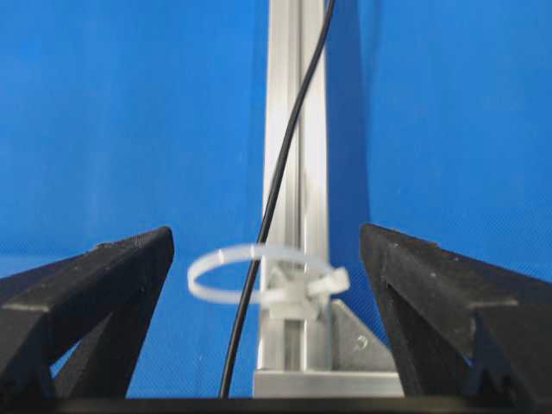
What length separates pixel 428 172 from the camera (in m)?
0.289

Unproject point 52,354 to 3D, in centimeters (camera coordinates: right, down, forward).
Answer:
(-3.3, 2.1, 8.4)

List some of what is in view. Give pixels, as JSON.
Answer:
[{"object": "wire", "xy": [276, 181]}]

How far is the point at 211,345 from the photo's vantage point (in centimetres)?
25.2

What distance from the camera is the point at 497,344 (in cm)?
7.5

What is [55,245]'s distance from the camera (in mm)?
276

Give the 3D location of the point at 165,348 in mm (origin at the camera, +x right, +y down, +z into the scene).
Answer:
(-48, 60, 252)

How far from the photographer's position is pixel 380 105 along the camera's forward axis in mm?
309

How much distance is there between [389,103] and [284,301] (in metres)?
0.142

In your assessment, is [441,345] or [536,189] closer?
[441,345]

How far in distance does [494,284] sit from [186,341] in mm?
182

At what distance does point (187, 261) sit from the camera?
0.270 metres

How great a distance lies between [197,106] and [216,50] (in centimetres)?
4.0

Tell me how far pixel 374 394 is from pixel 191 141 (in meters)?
0.161

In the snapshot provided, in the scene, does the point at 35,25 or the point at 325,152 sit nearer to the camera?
the point at 325,152

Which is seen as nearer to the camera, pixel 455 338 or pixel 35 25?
pixel 455 338

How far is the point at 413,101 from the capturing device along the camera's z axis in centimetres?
30.9

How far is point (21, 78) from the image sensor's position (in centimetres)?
32.3
